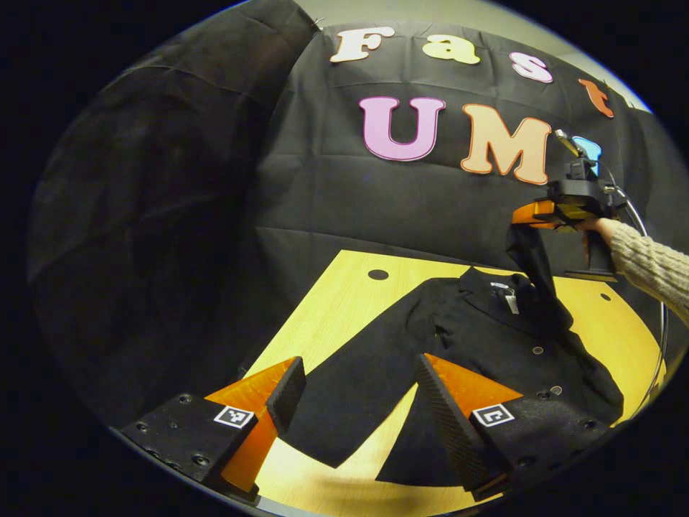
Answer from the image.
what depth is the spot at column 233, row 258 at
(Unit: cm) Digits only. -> 69.6
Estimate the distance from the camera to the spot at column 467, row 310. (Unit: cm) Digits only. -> 41.0
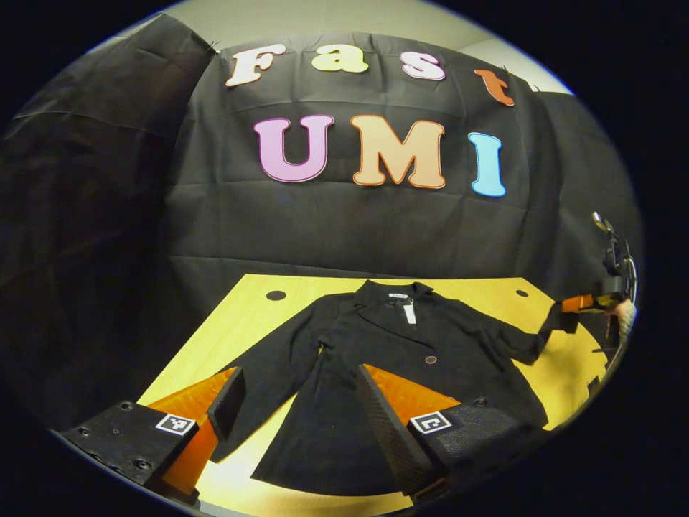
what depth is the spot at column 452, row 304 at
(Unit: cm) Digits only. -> 54.6
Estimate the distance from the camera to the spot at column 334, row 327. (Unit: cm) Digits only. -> 44.9
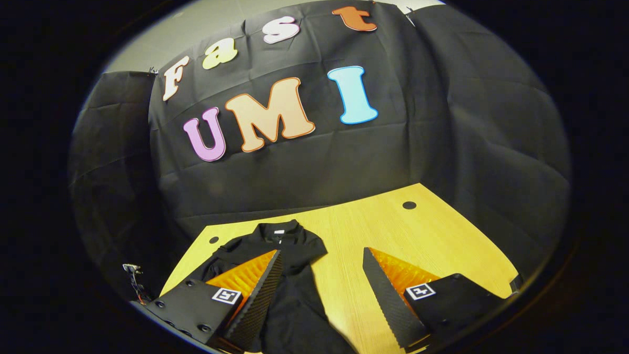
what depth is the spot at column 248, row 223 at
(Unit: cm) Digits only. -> 74.4
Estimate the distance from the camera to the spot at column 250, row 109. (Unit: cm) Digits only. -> 70.4
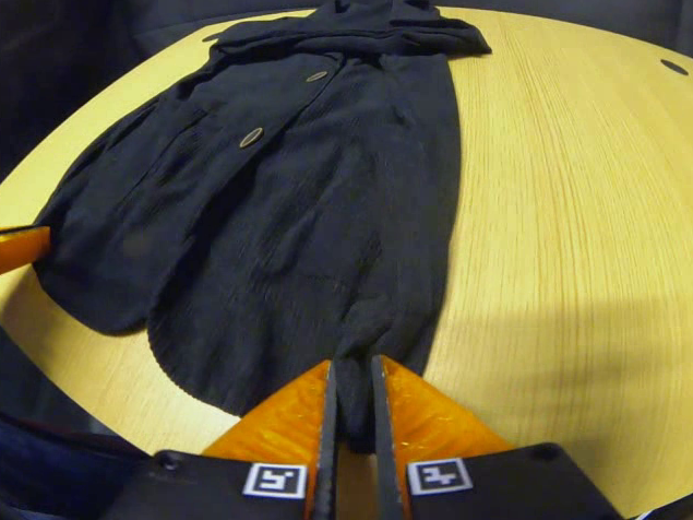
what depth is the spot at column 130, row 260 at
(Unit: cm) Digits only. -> 19.6
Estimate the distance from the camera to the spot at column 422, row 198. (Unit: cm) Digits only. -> 19.5
